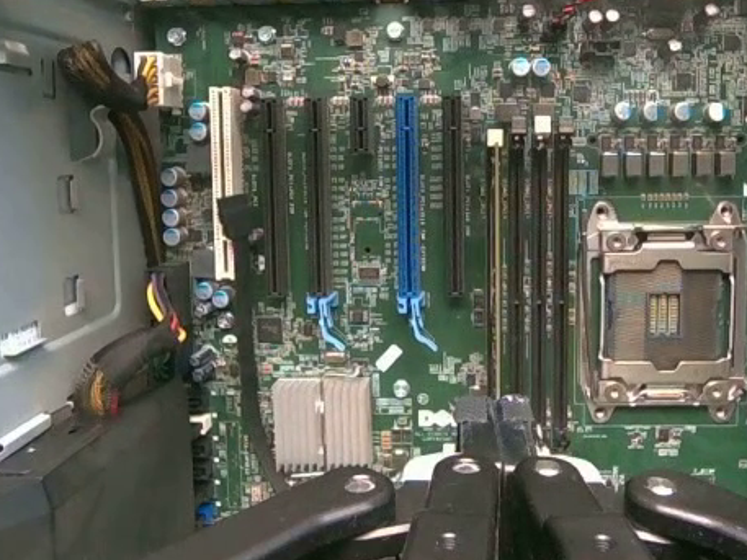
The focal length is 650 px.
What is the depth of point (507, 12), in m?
0.289
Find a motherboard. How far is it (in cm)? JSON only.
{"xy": [507, 203], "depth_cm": 29.3}
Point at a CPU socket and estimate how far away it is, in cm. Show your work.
Pixel: (664, 286)
Edges: (662, 224), (662, 405)
Span in the image = 405 - 224 = 181 px
Physical span ~ 8.4 cm
Depth = focal length * physical span / span in the image = 650 * 8.4 / 181 = 30.2 cm
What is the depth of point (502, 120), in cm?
28.6
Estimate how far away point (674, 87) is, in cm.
28.9
